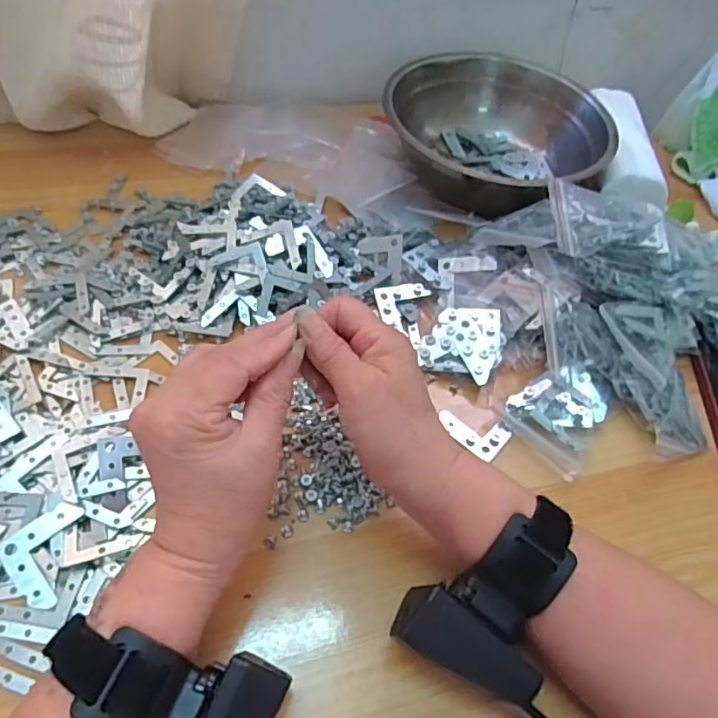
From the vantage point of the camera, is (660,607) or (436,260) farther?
(436,260)

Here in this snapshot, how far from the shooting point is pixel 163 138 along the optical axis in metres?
0.561

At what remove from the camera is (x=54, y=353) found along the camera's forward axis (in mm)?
397

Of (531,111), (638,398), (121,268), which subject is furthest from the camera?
(531,111)

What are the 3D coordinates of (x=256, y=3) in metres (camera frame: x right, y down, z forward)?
(-0.097, -0.335, 0.540)

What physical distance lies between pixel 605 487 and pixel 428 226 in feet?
0.819

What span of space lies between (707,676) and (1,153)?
25.87 inches

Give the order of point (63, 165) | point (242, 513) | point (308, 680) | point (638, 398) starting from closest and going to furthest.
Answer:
point (242, 513), point (308, 680), point (638, 398), point (63, 165)

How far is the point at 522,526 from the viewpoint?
273 millimetres

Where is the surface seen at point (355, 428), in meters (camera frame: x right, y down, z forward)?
(-0.002, 0.034, 0.281)

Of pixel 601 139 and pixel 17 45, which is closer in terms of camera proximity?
pixel 17 45

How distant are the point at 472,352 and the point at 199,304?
0.673 feet

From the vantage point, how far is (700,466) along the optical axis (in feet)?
1.283

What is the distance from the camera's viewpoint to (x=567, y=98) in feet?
1.866

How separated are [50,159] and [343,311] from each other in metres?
0.398

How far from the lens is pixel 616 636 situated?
257mm

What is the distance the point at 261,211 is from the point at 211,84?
19.8 centimetres

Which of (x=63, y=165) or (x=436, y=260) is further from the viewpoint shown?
(x=63, y=165)

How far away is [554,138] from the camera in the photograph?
22.67 inches

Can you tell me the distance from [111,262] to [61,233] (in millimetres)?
61

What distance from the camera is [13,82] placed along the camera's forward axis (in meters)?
0.495

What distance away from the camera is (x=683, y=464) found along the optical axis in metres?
0.387

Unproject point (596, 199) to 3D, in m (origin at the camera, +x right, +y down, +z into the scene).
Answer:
(0.177, -0.118, 0.426)
